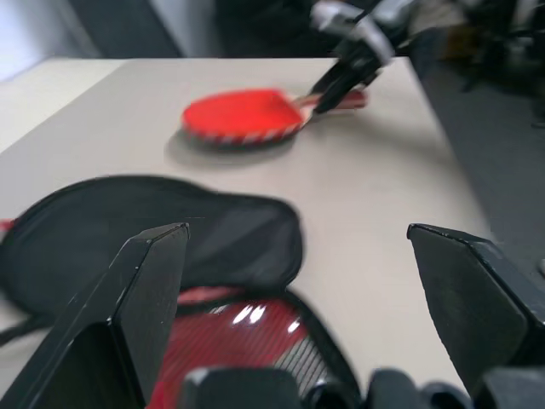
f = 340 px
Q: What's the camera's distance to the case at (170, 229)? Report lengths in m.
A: 0.092 m
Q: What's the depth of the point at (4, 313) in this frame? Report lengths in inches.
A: 10.0 in
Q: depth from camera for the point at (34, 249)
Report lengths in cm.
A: 29.3 cm
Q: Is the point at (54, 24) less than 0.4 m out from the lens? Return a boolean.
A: False
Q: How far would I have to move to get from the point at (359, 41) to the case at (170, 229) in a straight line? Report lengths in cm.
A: 39.4 cm
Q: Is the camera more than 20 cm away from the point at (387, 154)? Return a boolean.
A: True
